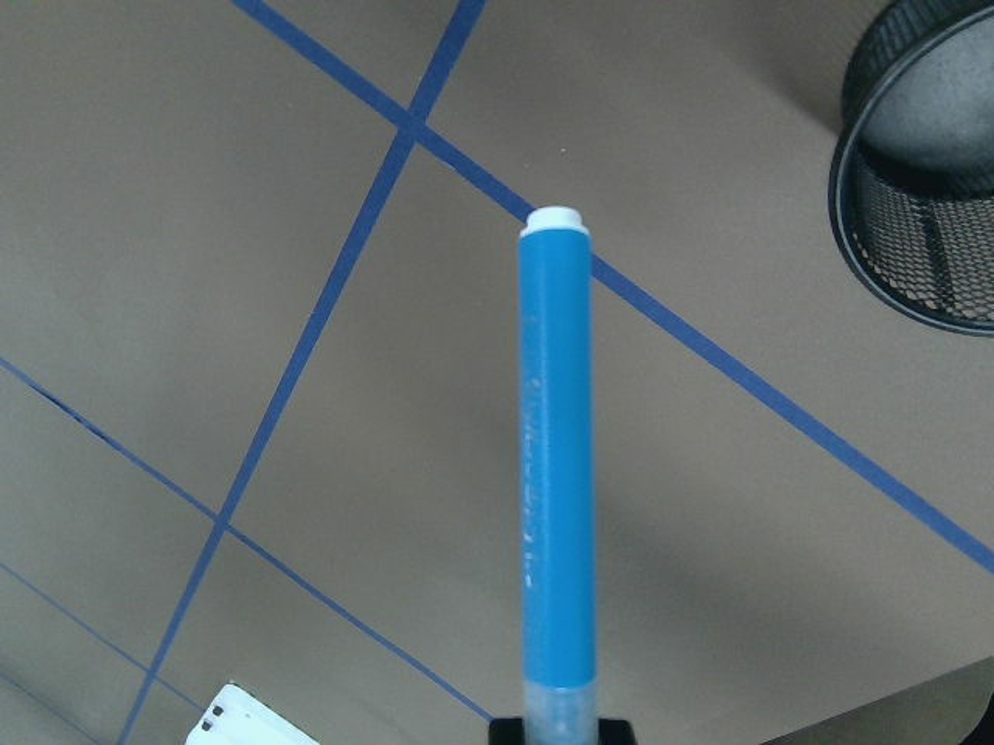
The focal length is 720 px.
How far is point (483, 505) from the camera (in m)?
0.47
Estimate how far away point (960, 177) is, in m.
0.27
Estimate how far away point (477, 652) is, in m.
0.57
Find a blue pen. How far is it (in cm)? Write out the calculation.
Position in the image: (553, 247)
Edges: (522, 476), (592, 475)
Size in the image = √((592 − 522)² + (476 − 475)²) = 70 px
Real size ≈ 1.4 cm
Distance = focal length × real size / size in the image = 720 × 1.4 / 70 = 14.4 cm
